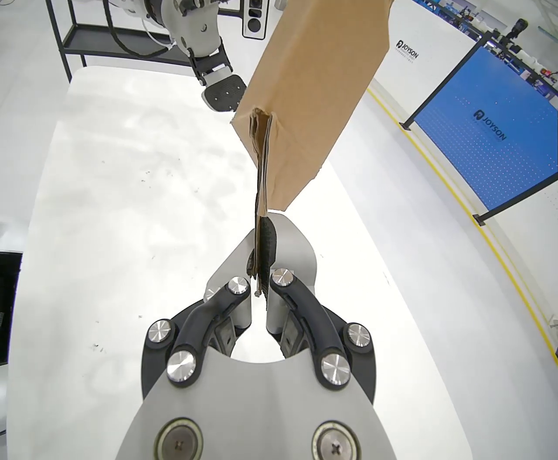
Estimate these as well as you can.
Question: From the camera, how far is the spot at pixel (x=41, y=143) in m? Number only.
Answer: 1.106

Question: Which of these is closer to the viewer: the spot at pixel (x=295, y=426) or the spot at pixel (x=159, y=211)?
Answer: spot at pixel (x=295, y=426)

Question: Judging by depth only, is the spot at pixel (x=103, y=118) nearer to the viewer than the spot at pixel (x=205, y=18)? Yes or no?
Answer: no

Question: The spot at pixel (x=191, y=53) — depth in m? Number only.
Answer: 0.240

